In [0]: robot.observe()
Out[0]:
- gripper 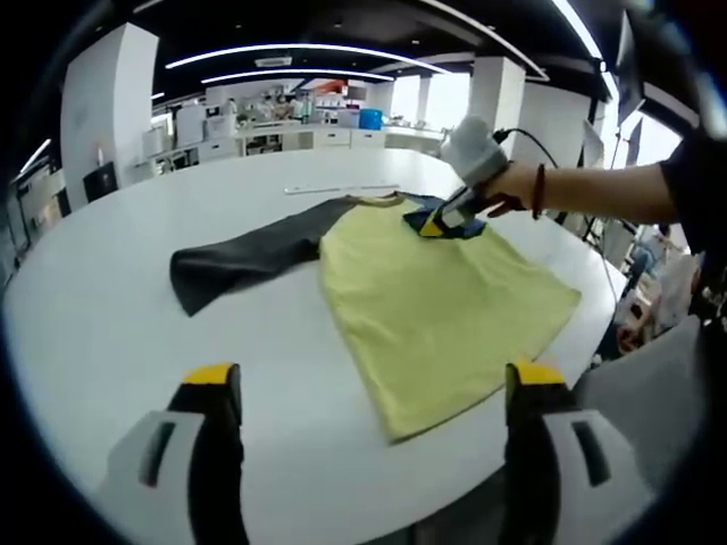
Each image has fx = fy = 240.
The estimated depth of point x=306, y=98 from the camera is 181.1 inches.
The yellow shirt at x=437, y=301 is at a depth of 10.5 inches.
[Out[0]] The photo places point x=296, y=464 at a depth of 4.6 inches.
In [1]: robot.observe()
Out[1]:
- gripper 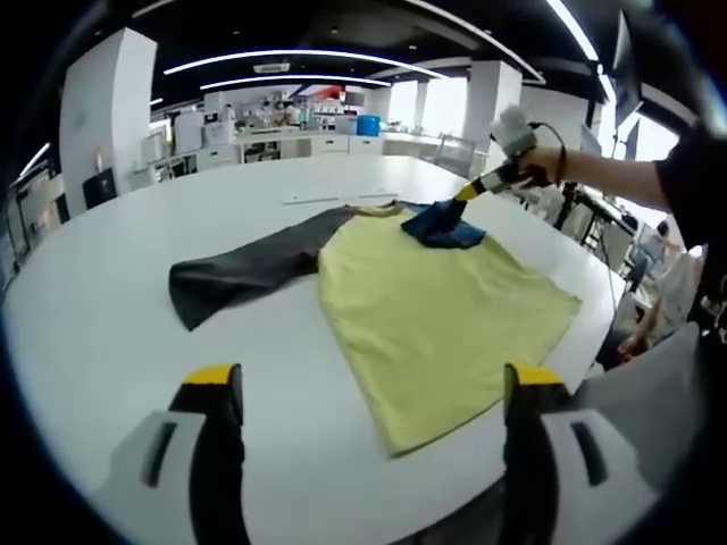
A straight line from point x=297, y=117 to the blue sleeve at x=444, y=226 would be 223.2 inches long.
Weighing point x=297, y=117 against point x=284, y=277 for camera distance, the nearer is point x=284, y=277.
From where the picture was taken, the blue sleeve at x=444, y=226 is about 16.5 inches away.
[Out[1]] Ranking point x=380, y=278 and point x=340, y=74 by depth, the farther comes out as point x=340, y=74.
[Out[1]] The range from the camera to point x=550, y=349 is 8.8 inches.
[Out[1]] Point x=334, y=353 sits 8.4 inches from the camera.
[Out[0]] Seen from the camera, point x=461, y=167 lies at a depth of 10.0 inches.
